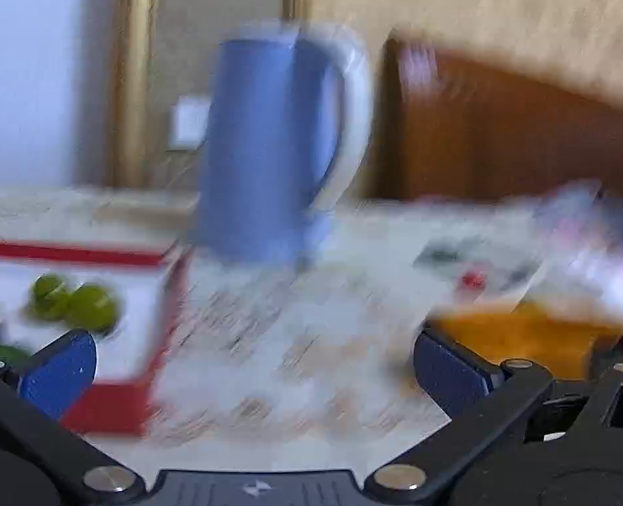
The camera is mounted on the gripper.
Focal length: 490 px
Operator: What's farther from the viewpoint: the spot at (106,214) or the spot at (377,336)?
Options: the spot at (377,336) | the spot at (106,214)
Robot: the spot at (106,214)
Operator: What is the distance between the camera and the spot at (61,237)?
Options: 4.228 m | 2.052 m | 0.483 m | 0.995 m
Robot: 0.483 m
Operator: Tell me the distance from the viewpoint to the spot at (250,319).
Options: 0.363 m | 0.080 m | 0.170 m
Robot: 0.363 m
